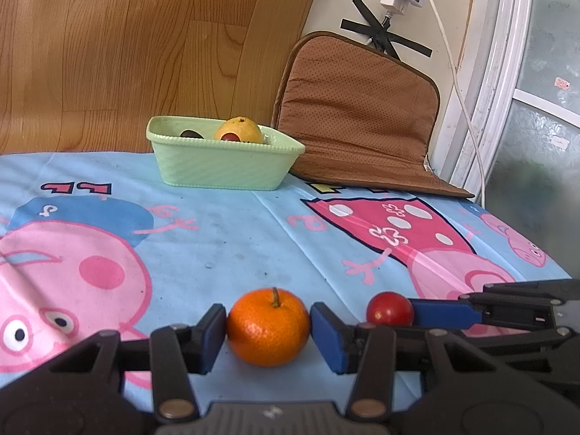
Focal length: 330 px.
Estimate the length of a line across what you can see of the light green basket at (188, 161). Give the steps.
Real size: about 14.7 cm
Edges: (153, 149), (295, 159)
Size in the image = sqrt((295 - 153)^2 + (159 - 149)^2) = 142 px
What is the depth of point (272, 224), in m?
0.28
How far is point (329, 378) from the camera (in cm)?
15.4
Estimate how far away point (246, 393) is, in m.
0.14
